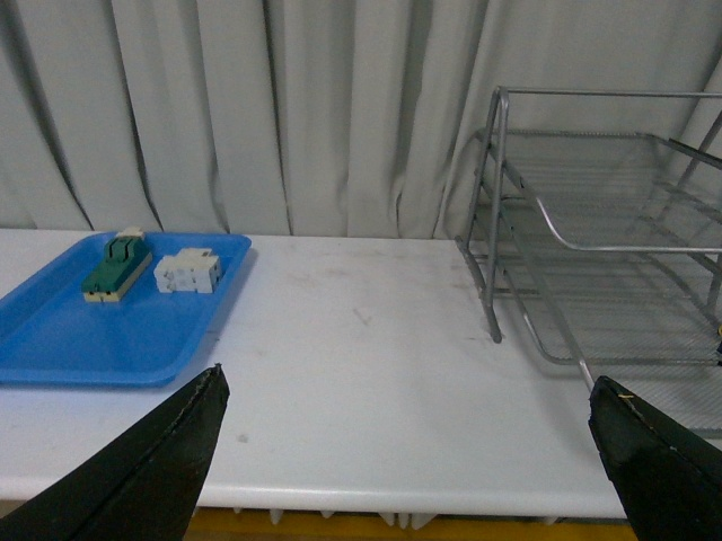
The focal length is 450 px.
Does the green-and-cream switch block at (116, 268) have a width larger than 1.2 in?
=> yes
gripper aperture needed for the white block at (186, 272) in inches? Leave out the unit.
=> 3.5
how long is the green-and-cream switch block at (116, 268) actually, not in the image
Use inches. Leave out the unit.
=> 4.7
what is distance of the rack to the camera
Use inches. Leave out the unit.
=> 21.5
